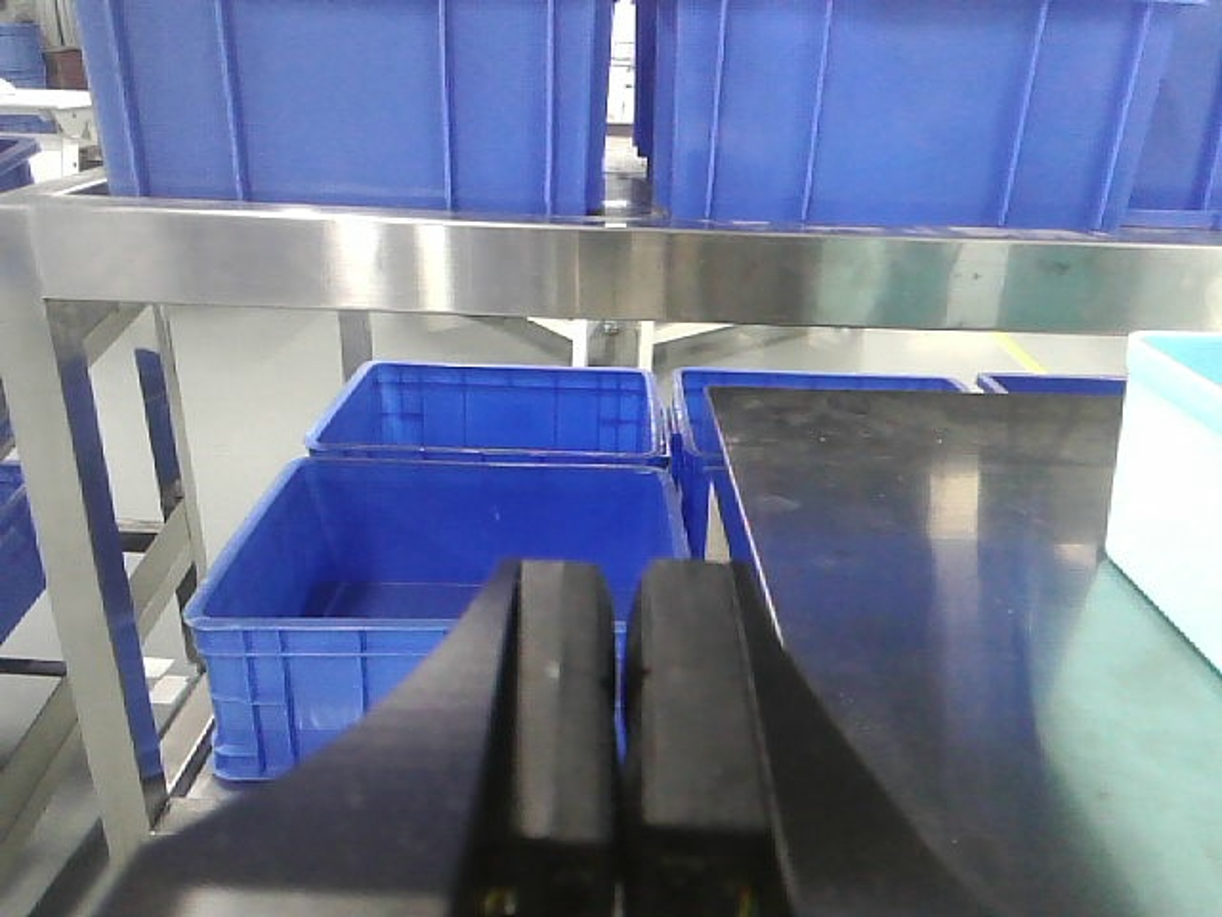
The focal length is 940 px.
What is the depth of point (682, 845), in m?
0.075
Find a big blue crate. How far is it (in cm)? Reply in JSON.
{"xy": [384, 104], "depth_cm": 60.6}
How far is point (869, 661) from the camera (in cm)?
36.0
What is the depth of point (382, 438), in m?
1.327
